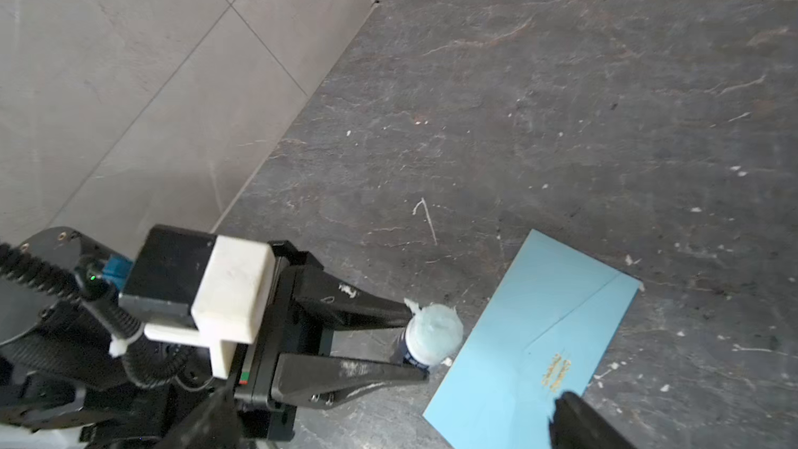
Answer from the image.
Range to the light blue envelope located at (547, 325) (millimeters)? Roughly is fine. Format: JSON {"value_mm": 351}
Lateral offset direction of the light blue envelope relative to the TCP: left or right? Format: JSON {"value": "right"}
